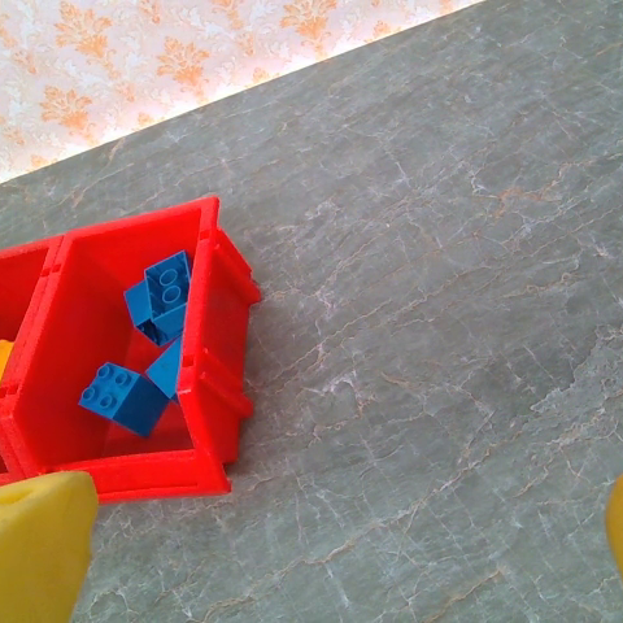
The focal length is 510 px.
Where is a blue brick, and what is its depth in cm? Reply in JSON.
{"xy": [120, 395], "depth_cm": 31.5}
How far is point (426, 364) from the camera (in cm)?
31.7
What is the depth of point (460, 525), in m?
0.26
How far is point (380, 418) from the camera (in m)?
0.31
